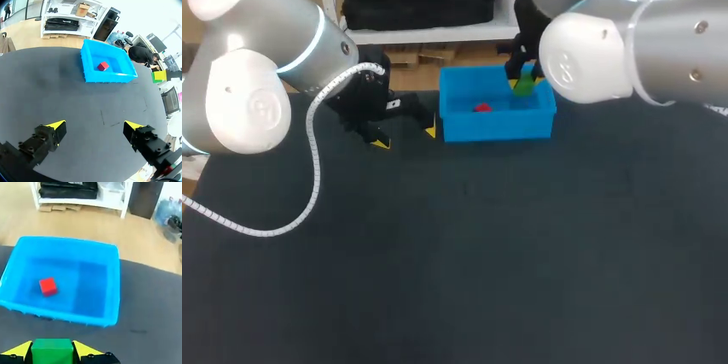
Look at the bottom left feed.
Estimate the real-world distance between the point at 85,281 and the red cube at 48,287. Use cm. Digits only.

9.1

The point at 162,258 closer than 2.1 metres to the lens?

yes

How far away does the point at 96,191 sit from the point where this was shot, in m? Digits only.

1.451

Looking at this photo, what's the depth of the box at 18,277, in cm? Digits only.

28.7

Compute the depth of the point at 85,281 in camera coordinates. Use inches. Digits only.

12.7

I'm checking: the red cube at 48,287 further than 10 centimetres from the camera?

yes

